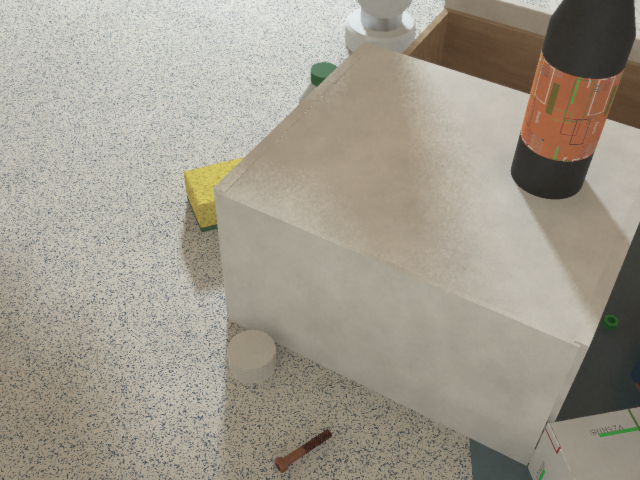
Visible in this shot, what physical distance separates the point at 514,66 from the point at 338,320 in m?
0.442

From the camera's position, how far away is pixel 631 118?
2.847 feet

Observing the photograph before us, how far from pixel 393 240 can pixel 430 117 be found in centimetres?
16.4

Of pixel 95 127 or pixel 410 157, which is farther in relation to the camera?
pixel 95 127

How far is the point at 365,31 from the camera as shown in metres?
1.042

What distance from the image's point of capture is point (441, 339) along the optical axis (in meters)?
0.579

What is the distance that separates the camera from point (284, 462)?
2.010 ft

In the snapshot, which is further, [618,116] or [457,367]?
[618,116]

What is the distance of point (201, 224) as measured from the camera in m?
0.802

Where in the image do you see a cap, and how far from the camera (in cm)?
[251, 356], 67.2 cm

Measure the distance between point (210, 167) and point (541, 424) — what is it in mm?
440

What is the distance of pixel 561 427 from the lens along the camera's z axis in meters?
0.572

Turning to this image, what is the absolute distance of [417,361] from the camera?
613 millimetres

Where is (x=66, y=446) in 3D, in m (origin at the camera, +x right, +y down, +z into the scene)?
(-0.213, 0.173, 0.632)

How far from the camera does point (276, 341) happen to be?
2.323 feet

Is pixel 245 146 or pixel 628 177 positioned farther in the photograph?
pixel 245 146

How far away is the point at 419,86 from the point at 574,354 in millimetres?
315

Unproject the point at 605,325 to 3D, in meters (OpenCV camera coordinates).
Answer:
(0.276, 0.083, 0.729)
